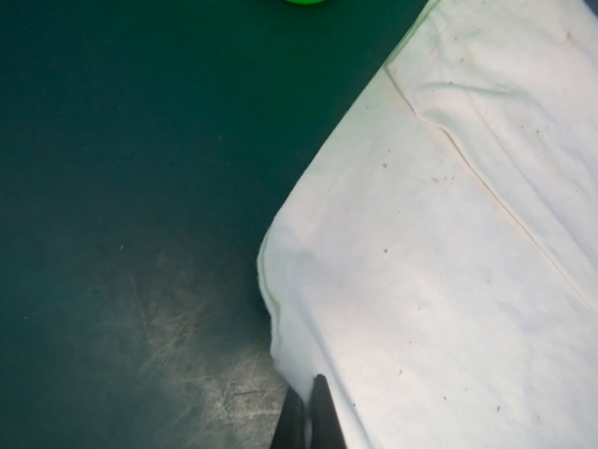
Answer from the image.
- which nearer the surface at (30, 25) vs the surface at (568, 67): surface at (30, 25)
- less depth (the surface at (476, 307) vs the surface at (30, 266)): surface at (30, 266)
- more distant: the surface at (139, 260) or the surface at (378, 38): surface at (378, 38)
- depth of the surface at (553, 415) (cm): 18
